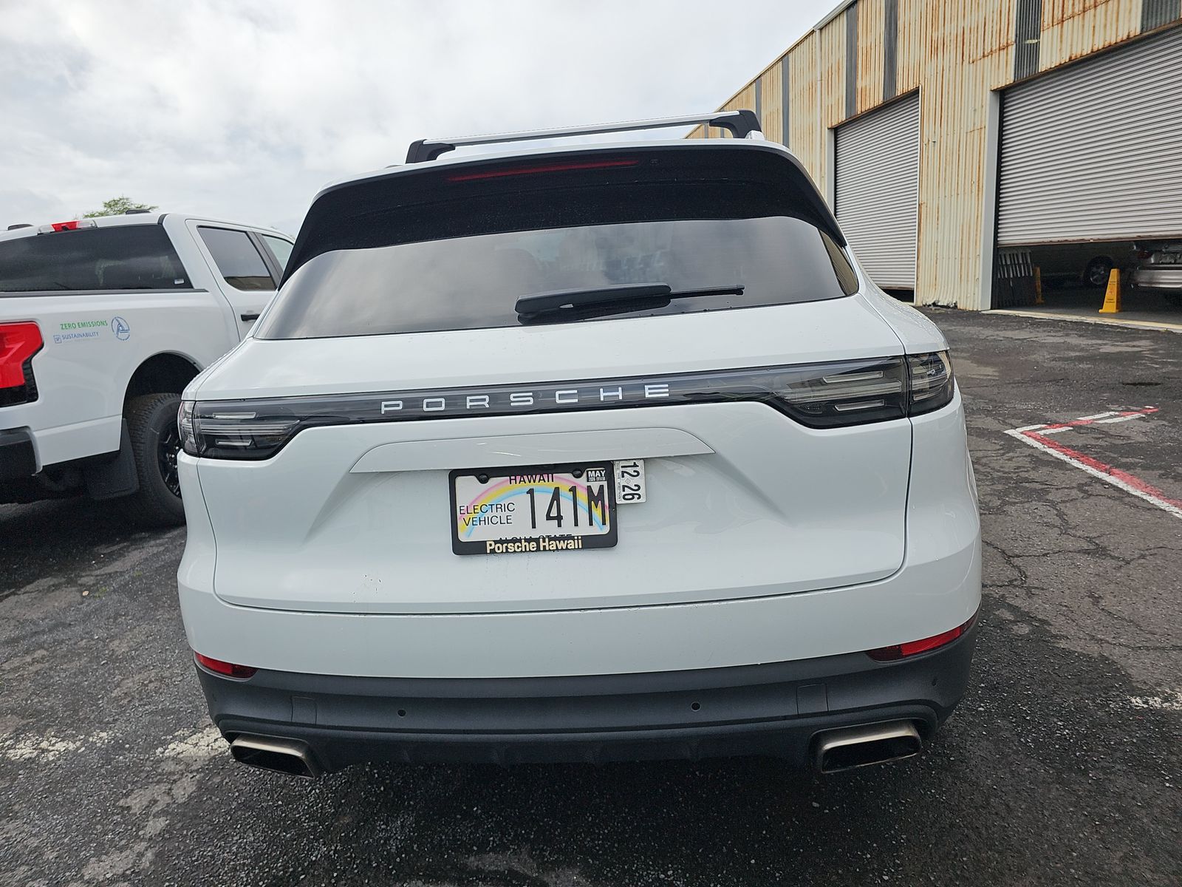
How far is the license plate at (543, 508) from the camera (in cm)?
146.4
